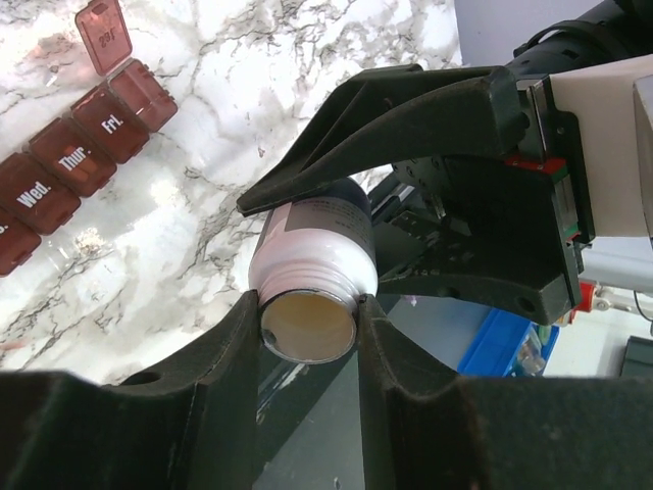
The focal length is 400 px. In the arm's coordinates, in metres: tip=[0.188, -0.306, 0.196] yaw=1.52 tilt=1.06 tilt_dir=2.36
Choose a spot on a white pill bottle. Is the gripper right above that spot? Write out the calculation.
White pill bottle: at (311, 270)
Where the gripper would land: (114, 250)
Gap right in the picture ≈ -0.009 m (measured in the arm's xy plane; from this camera angle, the point appears right of the landing spot)
Gap up in the picture ≈ 0.015 m (measured in the arm's xy plane; from this camera angle, the point appears below the landing spot)
Picture right, in the arm's axes = (cos(yaw), sin(yaw)) = (cos(1.52), sin(1.52)) = (0.051, 0.999)
Picture up, in the arm's axes = (-sin(yaw), cos(yaw)) = (-0.999, 0.051)
Move = gap right × picture right + gap up × picture up = -0.009 × (0.051, 0.999) + 0.015 × (-0.999, 0.051) = (-0.015, -0.008) m
Goal = tip + move = (0.188, -0.306) + (-0.015, -0.008) = (0.173, -0.314) m
Distance to move = √((-0.015)² + (-0.008)²) = 0.017 m
Lined up (within 0.02 m)? 0.017 < 0.02, so yes
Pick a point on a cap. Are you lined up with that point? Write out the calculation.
Cap: at (64, 150)
Where the gripper would land: (114, 250)
Gap right in the picture ≈ -0.030 m
Gap up in the picture ≈ 0.063 m
Picture right, in the arm's axes = (cos(yaw), sin(yaw)) = (cos(1.52), sin(1.52)) = (0.051, 0.999)
Picture up, in the arm's axes = (-sin(yaw), cos(yaw)) = (-0.999, 0.051)
Move = gap right × picture right + gap up × picture up = -0.030 × (0.051, 0.999) + 0.063 × (-0.999, 0.051) = (-0.064, -0.027) m
Goal = tip + move = (0.188, -0.306) + (-0.064, -0.027) = (0.124, -0.333) m
Distance to move = √((-0.064)² + (-0.027)²) = 0.069 m
Lined up (within 0.02 m)? 0.069 ≥ 0.02, so no
